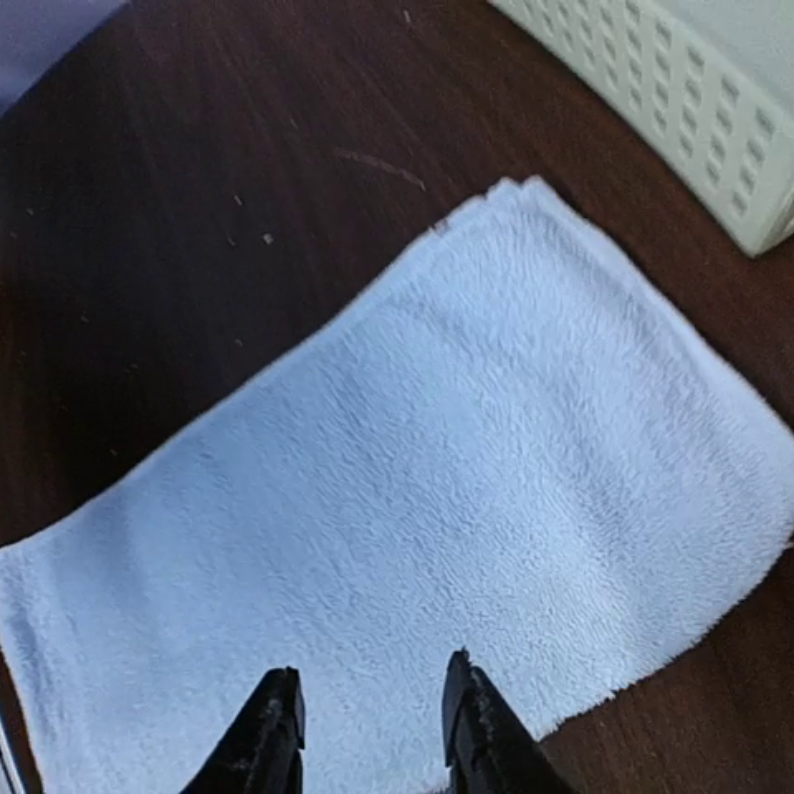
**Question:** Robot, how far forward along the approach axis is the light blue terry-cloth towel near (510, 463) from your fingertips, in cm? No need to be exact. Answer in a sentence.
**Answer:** For the fingertips to be even with the light blue terry-cloth towel near (510, 463), the arm must advance 9 cm.

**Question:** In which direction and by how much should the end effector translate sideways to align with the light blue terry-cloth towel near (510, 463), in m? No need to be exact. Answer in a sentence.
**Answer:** To be in line with the light blue terry-cloth towel near (510, 463), the fingertips should slide 0.05 m to the right.

